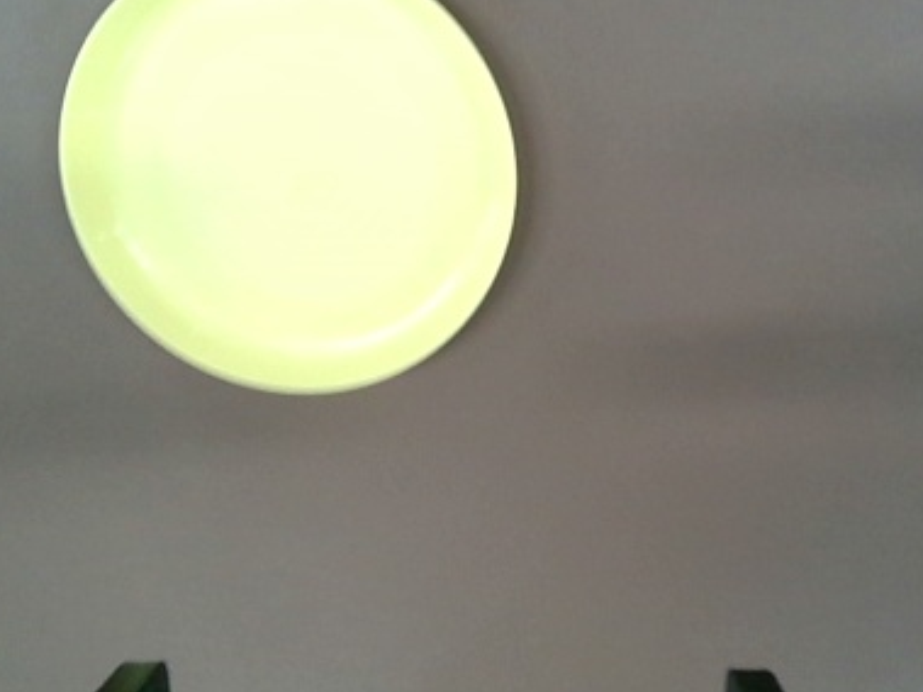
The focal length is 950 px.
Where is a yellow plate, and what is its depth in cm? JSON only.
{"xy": [288, 140], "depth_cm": 38.9}
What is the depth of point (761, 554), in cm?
46.6
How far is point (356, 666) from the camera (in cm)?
49.1
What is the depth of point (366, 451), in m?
0.45
